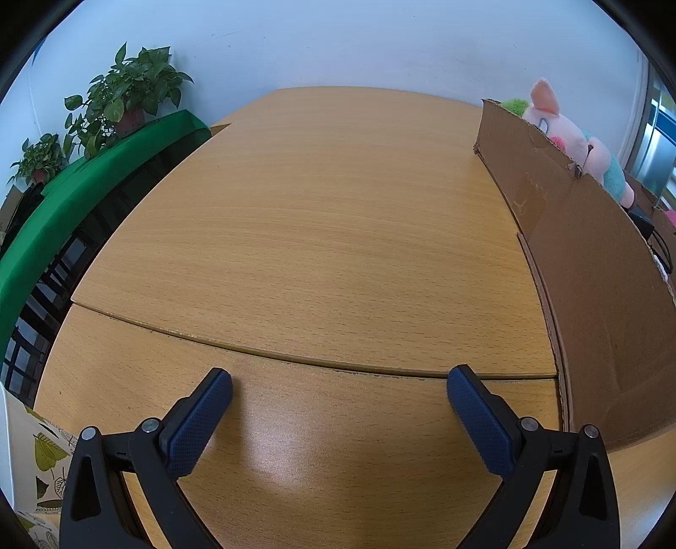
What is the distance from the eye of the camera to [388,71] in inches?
21.74

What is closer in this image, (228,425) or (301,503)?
(301,503)

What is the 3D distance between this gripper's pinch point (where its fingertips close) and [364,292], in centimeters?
4.1

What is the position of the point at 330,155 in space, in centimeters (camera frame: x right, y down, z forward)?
(-0.8, -15.2, 26.2)

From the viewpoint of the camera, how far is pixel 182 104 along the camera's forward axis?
25.79 inches

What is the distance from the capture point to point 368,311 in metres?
0.139

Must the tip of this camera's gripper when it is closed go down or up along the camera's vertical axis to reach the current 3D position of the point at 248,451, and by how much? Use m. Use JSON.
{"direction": "down", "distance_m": 0.037}

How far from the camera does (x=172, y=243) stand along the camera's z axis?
181 millimetres

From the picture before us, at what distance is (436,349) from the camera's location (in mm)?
124

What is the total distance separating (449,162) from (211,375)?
31.0 cm

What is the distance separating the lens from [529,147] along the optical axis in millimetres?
146

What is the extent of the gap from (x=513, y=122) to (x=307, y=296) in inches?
9.61

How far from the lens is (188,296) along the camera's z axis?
147mm

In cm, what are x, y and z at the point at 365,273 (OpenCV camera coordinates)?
(1.7, -1.1, 15.6)

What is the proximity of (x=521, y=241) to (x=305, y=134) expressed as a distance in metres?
0.298

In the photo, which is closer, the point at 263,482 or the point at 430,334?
the point at 263,482

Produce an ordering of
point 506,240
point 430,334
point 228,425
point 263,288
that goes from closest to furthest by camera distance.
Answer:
point 228,425
point 430,334
point 263,288
point 506,240

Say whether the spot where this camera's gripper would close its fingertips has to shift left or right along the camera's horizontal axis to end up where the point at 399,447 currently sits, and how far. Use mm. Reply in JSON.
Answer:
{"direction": "right", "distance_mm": 27}

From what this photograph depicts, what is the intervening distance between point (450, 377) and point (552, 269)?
0.359 ft

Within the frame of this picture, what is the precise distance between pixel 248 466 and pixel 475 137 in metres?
0.495

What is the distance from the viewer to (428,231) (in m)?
0.179

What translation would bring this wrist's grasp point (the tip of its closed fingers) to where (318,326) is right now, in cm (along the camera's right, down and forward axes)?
(-1.0, -1.7, 0.4)

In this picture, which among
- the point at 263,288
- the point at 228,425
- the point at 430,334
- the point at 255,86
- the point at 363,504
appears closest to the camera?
the point at 363,504

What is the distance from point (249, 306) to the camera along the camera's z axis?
0.142m

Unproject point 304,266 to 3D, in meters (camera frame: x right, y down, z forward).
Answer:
(-0.021, -0.016, 0.160)
